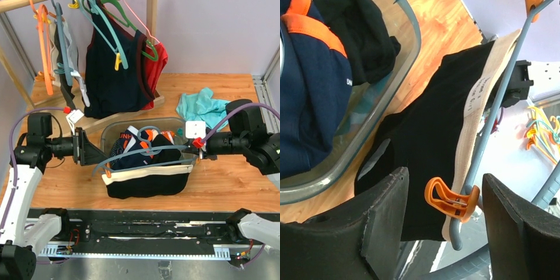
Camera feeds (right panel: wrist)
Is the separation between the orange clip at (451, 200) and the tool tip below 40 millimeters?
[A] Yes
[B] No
A
